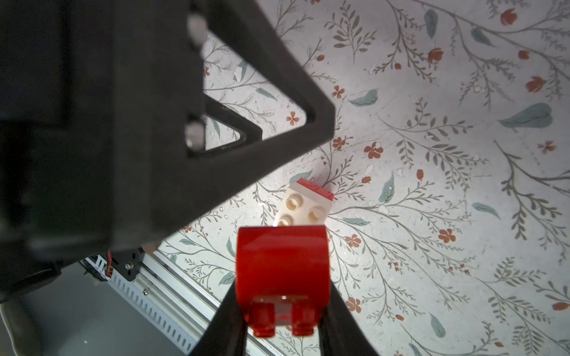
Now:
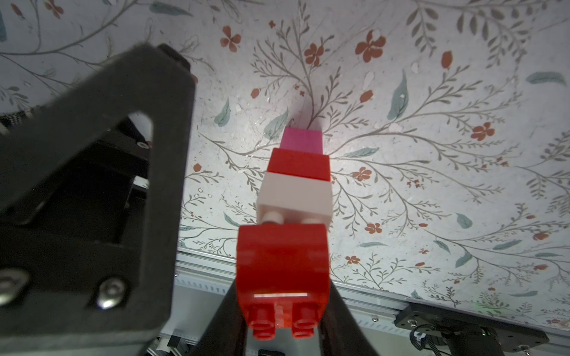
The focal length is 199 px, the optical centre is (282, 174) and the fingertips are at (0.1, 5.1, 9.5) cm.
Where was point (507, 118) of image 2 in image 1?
[463, 230]
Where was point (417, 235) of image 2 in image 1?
[393, 329]
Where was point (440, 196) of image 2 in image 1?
[415, 287]
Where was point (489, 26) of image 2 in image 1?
[445, 163]
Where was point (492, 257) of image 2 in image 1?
out of view
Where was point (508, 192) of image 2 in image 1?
[474, 304]
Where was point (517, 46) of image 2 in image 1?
[463, 181]
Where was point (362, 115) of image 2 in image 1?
[361, 192]
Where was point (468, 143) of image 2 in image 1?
[437, 242]
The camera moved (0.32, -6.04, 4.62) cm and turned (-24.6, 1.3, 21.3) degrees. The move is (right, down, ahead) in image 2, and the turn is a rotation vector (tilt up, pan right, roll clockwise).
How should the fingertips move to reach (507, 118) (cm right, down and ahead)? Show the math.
Match in image 1: (463, 230)
Lens distortion: small
Without the rotation = (463, 230) rotated by (24.6, -1.3, -21.3) degrees = (455, 74)
Shift in x = 455 - 507 = -52 px
Pixels from centre = 455 - 282 = 173 px
Depth = (focal length × move right - pixels from centre × move ahead) / shift = (199 × 0.32 - 173 × 4.62) / (-52) = (63.68 - 799.26) / (-52) = -735.58 / (-52) = 14.1 cm
Right of the camera ≈ 15.9 cm
Down from the camera ≈ -3.7 cm
Offset = (right, down, depth) - fingertips = (15.9, -3.7, 14.1) - (0.1, 5.1, 9.5) = (15.8, -8.8, 4.6) cm
Between the fingers? no
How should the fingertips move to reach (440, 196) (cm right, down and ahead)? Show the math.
Match in image 1: (415, 287)
Lens distortion: small, but non-square pixels can throw off triangulation
Depth ≈ 18.7 cm
Right of the camera ≈ 14.9 cm
Down from the camera ≈ 1.9 cm
Offset = (right, down, depth) - fingertips = (14.9, 1.9, 18.7) - (0.1, 5.1, 9.5) = (14.8, -3.2, 9.2) cm
Between the fingers? no
